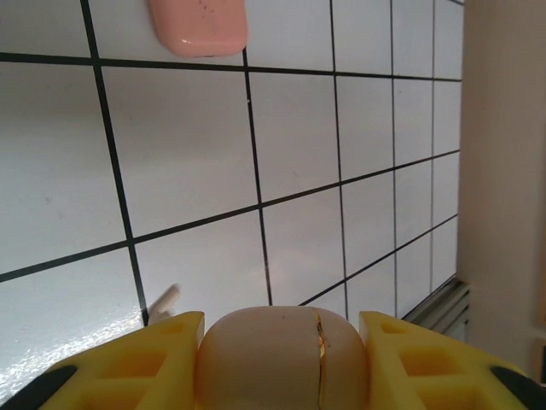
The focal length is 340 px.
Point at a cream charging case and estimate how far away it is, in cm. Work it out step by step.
Position in the image: (281, 354)
Endpoints: (197, 358), (366, 358)
Apparent size = 366 - 197 = 169 px
True size ≈ 3.8 cm
Distance = focal length × true size / apparent size = 340 × 3.8 / 169 = 7.6 cm
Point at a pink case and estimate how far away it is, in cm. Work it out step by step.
Position in the image: (198, 26)
Endpoints: (153, 29), (247, 29)
Apparent size = 247 - 153 = 94 px
True size ≈ 5.7 cm
Distance = focal length × true size / apparent size = 340 × 5.7 / 94 = 20.6 cm
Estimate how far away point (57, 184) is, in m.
0.172
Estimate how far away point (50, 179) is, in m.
0.170
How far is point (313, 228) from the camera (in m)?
0.306
